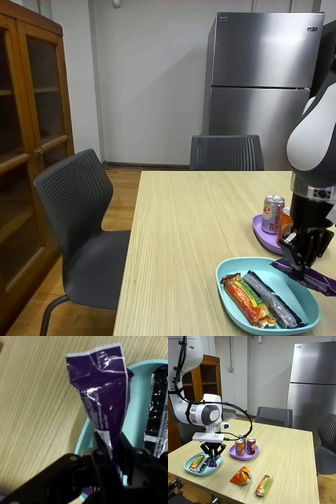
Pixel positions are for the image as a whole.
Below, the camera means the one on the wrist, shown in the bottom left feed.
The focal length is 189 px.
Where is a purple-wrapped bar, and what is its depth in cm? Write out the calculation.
Pixel: (102, 387)
Opposite edges: (92, 349), (115, 447)
Apparent size = √((115 - 92)² + (447 - 349)²) = 101 px
Physical size ≈ 7.2 cm
Depth = focal length · physical size / apparent size = 189 · 7.2 / 101 = 13.5 cm
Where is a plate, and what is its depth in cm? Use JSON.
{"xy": [137, 400], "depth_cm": 22.4}
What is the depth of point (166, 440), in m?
0.210
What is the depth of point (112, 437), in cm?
14.1
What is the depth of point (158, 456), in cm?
21.6
